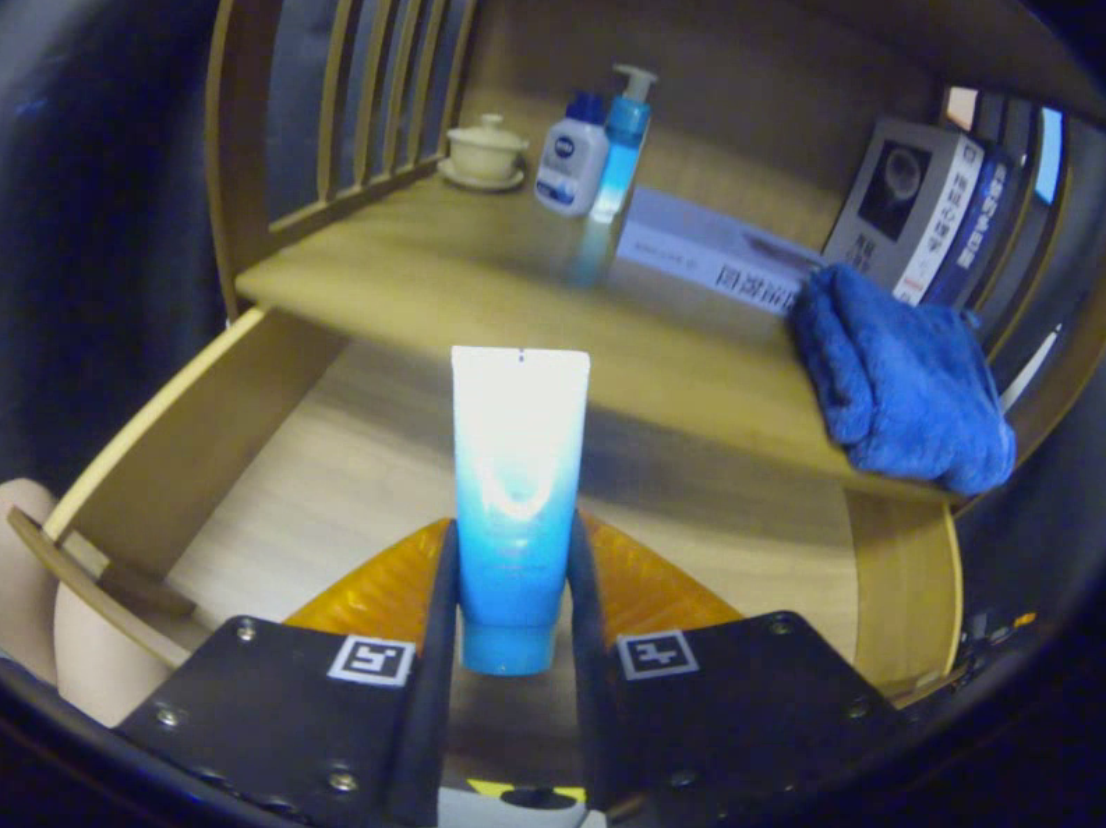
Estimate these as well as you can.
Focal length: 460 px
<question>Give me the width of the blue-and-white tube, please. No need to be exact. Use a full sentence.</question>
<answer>The width of the blue-and-white tube is 3 centimetres.</answer>
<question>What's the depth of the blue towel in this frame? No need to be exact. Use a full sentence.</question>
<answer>As far as I can tell, the blue towel is 18 centimetres from the camera.</answer>
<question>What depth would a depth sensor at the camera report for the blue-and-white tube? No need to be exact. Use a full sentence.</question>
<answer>In this image, the depth of the blue-and-white tube is roughly 12 centimetres.</answer>
